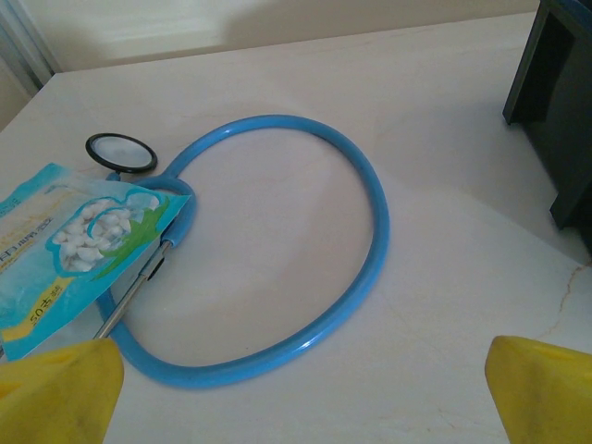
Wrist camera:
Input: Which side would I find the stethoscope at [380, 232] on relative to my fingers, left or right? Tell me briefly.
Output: Right, that's it.
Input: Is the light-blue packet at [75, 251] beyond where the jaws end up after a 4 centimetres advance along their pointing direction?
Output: Yep
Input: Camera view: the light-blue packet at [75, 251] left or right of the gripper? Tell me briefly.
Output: I'm going with left.
